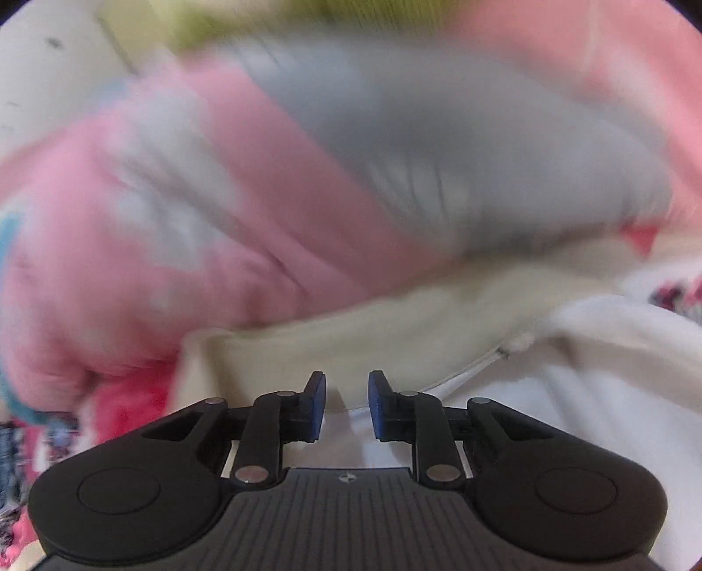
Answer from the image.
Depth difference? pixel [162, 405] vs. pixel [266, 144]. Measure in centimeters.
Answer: approximately 11 centimeters
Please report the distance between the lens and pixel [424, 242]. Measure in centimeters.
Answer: approximately 15 centimeters
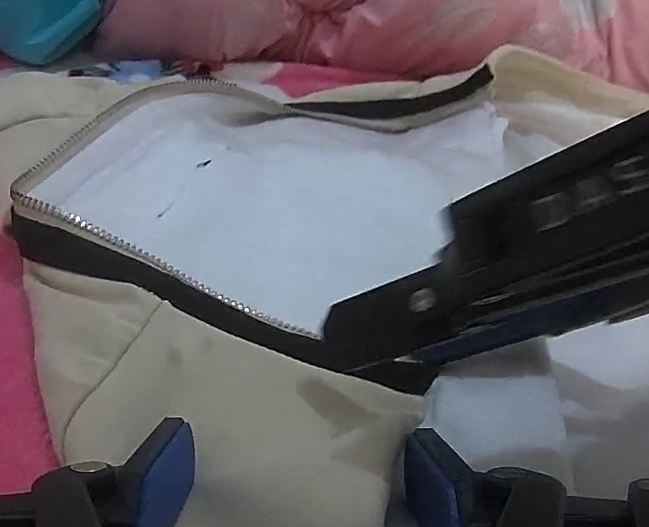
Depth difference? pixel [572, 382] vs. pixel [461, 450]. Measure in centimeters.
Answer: approximately 4 centimeters
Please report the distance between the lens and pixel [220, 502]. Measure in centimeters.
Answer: approximately 14 centimeters
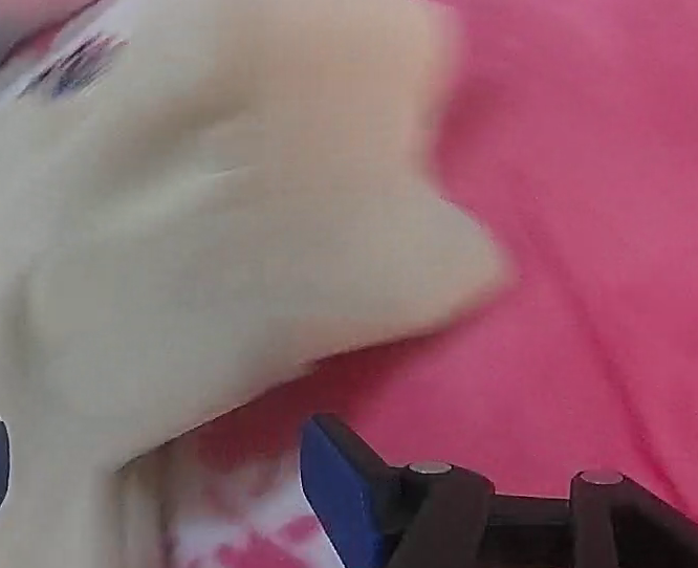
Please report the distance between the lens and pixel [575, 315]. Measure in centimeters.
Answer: approximately 18 centimeters
